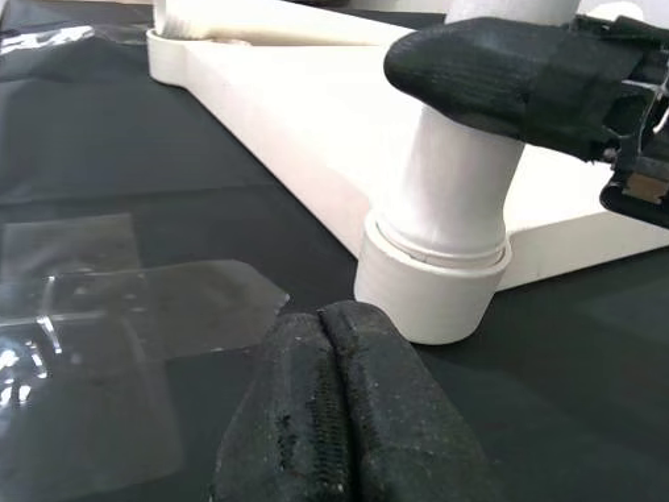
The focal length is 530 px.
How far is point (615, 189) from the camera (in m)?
0.124
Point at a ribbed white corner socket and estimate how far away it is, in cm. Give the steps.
Position in the image: (435, 305)
Edges: (358, 269), (491, 299)
Size in the image = sqrt((491 - 358)**2 + (299 - 269)**2) = 136 px
True size ~ 4.6 cm
Distance = focal length * true size / size in the image = 530 * 4.6 / 136 = 17.9 cm
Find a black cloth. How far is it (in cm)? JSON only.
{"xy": [578, 381], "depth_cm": 18.6}
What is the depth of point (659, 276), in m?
0.251
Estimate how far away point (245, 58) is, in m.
0.374
